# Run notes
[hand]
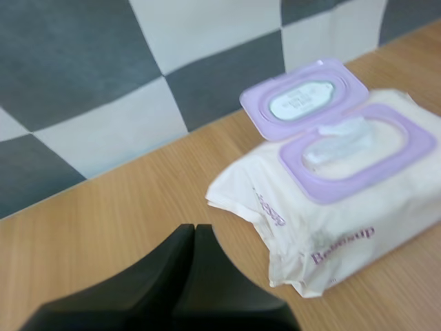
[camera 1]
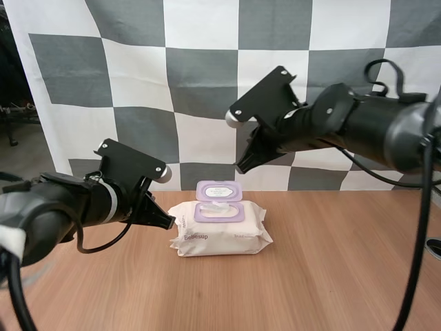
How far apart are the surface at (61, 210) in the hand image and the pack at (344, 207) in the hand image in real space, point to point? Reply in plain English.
That's roughly 33.0 centimetres.
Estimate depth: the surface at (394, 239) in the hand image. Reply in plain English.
Roughly 21.0 centimetres from the viewpoint.
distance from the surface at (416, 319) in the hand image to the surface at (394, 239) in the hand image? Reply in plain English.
Close to 6.3 centimetres.
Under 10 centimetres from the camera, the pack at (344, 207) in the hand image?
Nope.
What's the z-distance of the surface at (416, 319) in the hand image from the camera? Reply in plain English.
The camera is 20.8 centimetres from the surface at (416, 319) in the hand image.
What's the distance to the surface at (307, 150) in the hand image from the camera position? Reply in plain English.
The camera is 21.8 centimetres from the surface at (307, 150) in the hand image.
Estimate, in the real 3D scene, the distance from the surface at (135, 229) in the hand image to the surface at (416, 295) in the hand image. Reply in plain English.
Somewhere around 27.1 centimetres.
